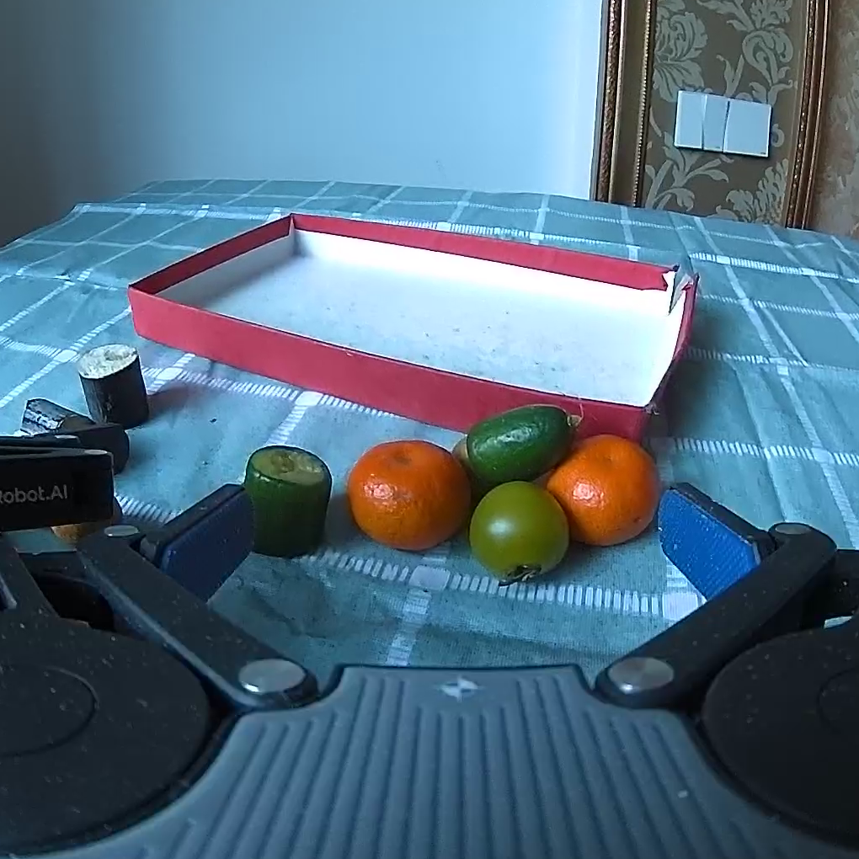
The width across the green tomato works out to 3 centimeters.
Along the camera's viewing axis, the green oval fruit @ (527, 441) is 23 centimeters out.
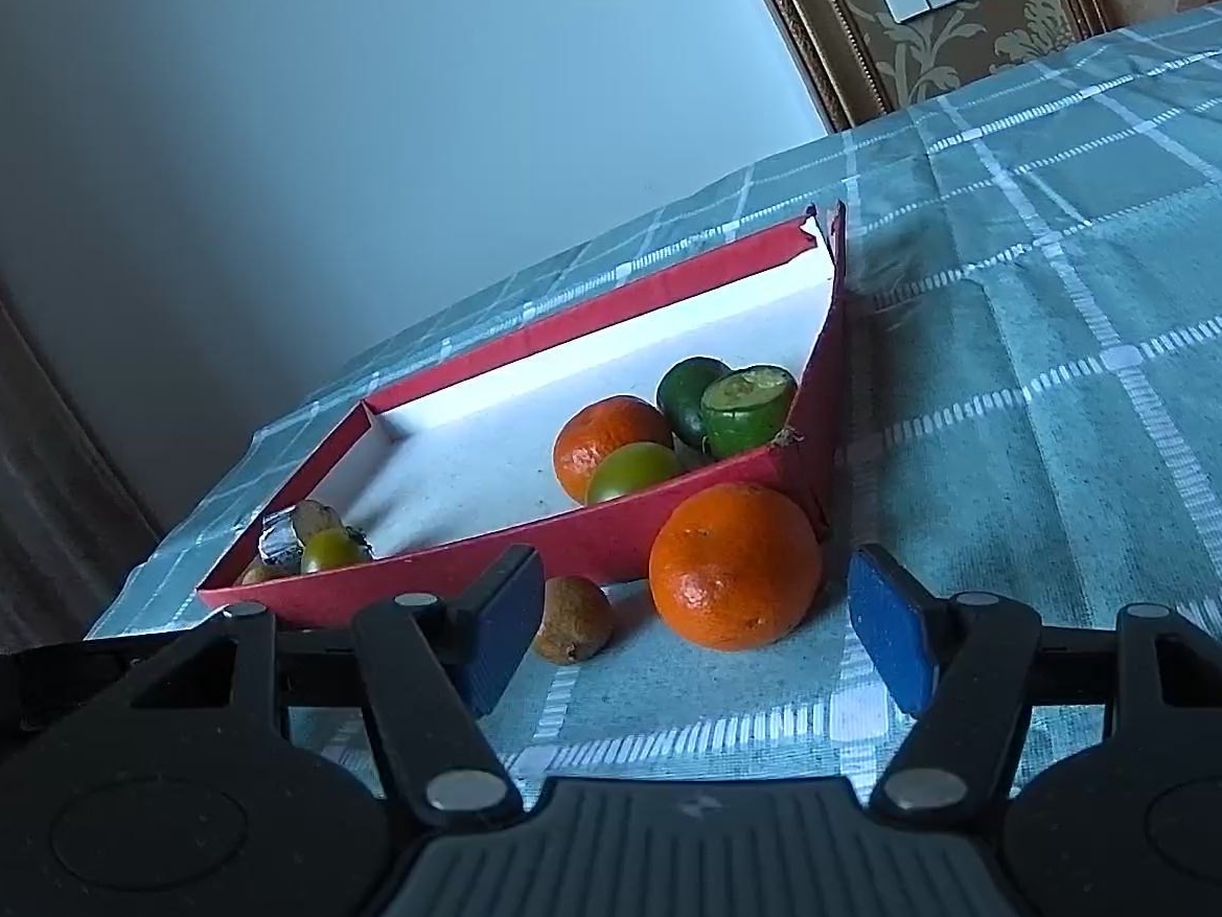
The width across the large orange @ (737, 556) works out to 4 centimeters.
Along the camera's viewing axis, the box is 41 centimeters out.
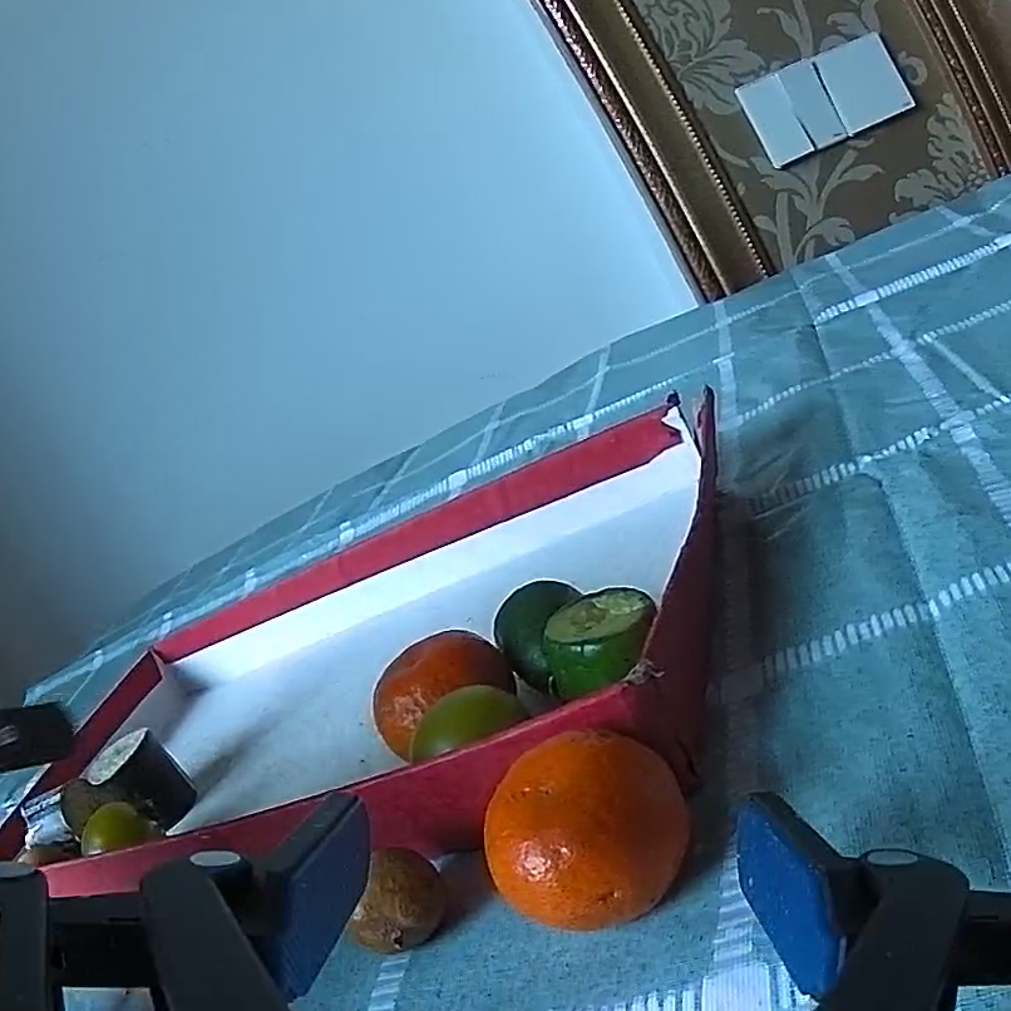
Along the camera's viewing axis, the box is 44 centimeters out.
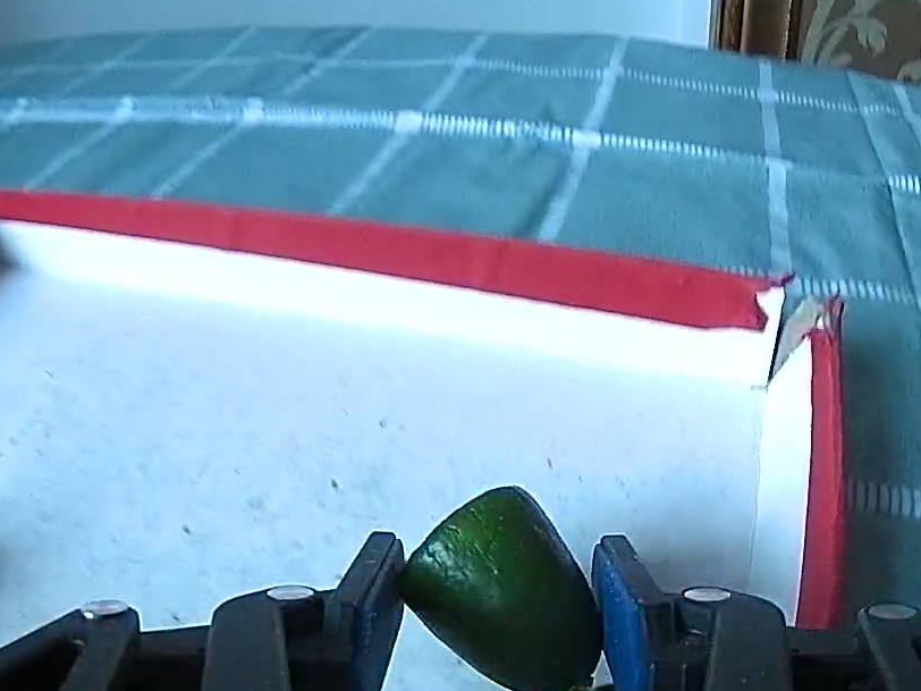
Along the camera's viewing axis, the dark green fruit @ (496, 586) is 12 centimeters out.
